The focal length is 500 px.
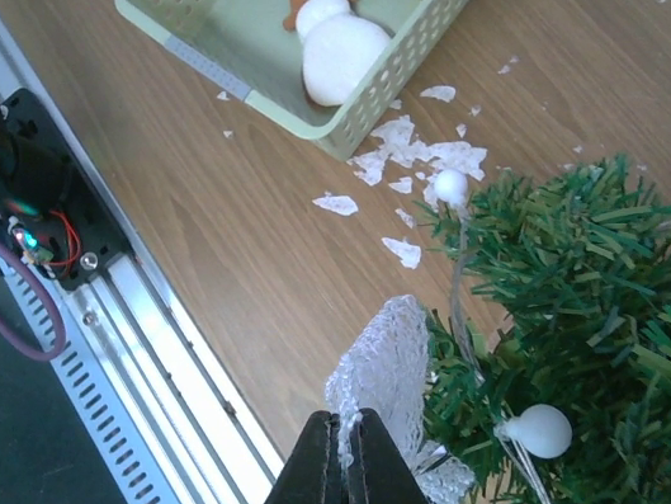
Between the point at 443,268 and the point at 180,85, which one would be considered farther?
the point at 180,85

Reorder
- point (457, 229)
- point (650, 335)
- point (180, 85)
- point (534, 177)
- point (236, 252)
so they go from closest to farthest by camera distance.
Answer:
point (650, 335), point (457, 229), point (534, 177), point (236, 252), point (180, 85)

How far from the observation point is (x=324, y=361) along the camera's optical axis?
1.249 ft

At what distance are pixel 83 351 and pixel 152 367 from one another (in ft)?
0.224

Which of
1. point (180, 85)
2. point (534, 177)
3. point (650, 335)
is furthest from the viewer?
point (180, 85)

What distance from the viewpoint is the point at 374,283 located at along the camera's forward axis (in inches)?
15.06

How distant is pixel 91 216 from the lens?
0.436m

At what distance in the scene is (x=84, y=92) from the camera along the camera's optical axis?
46.8cm

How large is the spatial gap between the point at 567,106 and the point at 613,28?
0.228ft

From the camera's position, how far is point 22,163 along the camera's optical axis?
1.256ft

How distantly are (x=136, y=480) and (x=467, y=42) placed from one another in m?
0.443

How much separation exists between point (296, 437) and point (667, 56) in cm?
39.8

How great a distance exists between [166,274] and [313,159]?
15.8cm

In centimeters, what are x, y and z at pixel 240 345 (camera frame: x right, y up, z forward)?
(-7.6, -7.6, 39.7)

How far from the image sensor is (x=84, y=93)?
1.533 feet

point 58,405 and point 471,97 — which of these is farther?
point 58,405

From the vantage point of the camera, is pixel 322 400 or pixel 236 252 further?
pixel 236 252

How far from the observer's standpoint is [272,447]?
1.251ft

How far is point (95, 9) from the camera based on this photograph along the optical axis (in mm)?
480

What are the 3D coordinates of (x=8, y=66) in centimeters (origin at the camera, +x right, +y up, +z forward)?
(-32.2, 18.2, 49.2)

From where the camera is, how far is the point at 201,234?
1.376 ft

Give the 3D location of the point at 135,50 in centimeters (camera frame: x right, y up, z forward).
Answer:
(-18.5, 18.6, 46.3)

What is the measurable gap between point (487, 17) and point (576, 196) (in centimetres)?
27.6
